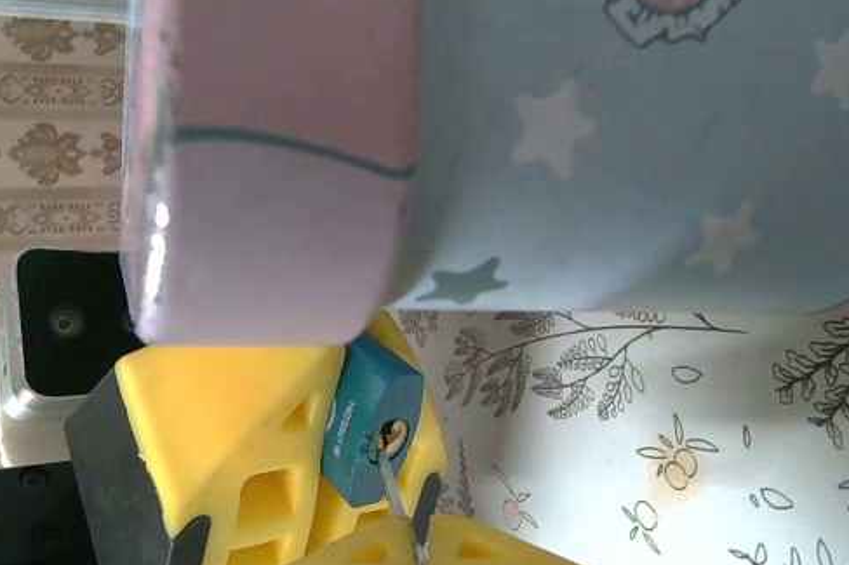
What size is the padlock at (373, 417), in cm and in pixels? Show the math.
Real span ≈ 2.6 cm
Endpoints: (351, 504), (391, 351)
Span in the image = √((391 - 351)² + (504 - 351)²) = 158 px
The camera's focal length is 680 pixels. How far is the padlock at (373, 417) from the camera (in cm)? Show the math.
Depth = focal length · real span / span in the image = 680 · 2.6 / 158 = 11.2 cm
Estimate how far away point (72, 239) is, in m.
0.70
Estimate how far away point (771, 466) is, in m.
0.10
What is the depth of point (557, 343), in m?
0.15
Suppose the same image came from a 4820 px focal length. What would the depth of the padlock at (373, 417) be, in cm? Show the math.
Depth = focal length · real span / span in the image = 4820 · 2.6 / 158 = 79.3 cm
